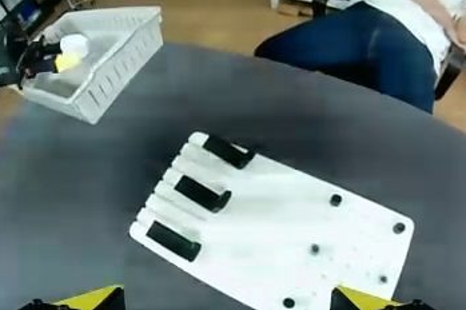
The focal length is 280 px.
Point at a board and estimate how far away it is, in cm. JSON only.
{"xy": [279, 237], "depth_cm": 29.5}
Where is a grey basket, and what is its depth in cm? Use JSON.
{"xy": [112, 48], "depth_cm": 37.4}
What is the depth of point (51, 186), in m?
0.375
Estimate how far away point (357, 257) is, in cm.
27.3
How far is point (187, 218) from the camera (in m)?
0.318
